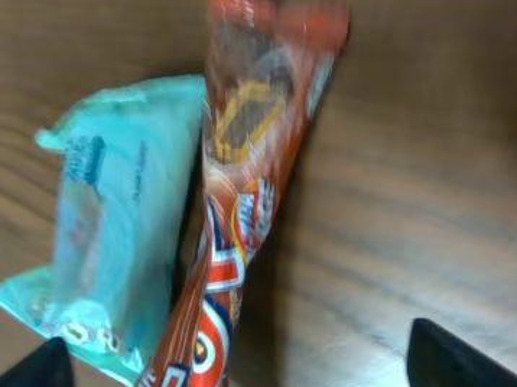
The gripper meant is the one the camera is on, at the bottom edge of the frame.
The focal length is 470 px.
Question: Left of the end effector or right of it, where's the packet located at (277, 42)? Tell me briefly.
Answer: Right, judging by the image.

Question: how far forward along the tool axis is the packet located at (277, 42) relative to the finger tips
In cm, please. Tell me briefly.
Answer: Around 9 cm forward.

Question: up or down, end-effector frame, gripper line to the packet located at (277, 42), how far
In cm, please. Tell me briefly.
Answer: 5 cm up in the tool frame.

